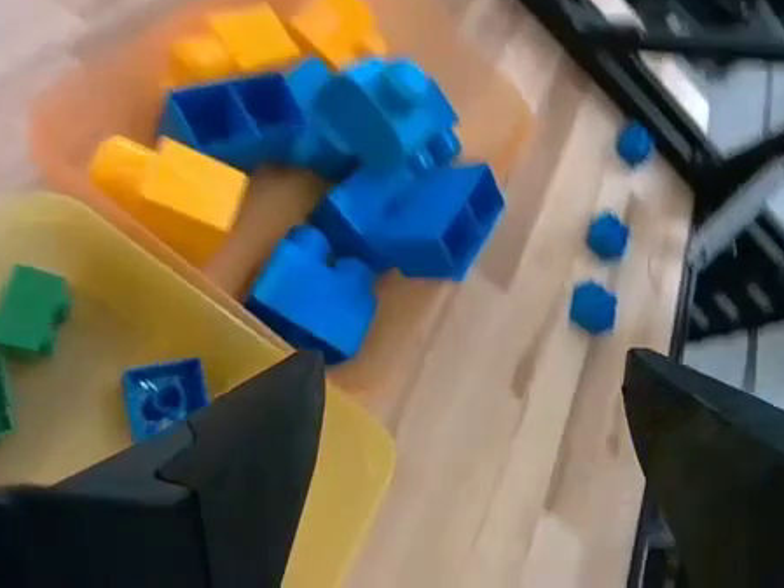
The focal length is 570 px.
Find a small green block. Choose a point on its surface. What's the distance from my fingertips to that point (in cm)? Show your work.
Where the fingertips would meet: pixel (480, 378), depth ≈ 11.0 cm
Small green block: pixel (34, 300), depth ≈ 22.2 cm
Ahead = object depth - fingertip depth = 22.2 - 11.0 = 11.2 cm
Right of the fingertips ≈ -16.6 cm
Down from the fingertips ≈ -1.0 cm
Total distance = √(ahead² + right² + down²) = √(11.2² + (-16.6)² + (-1.0)²) = 20.0 cm
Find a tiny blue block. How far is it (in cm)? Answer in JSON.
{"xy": [163, 386], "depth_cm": 25.3}
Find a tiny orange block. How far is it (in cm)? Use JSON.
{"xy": [332, 27], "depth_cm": 36.1}
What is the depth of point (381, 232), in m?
0.311
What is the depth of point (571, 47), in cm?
57.7
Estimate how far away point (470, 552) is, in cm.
34.1
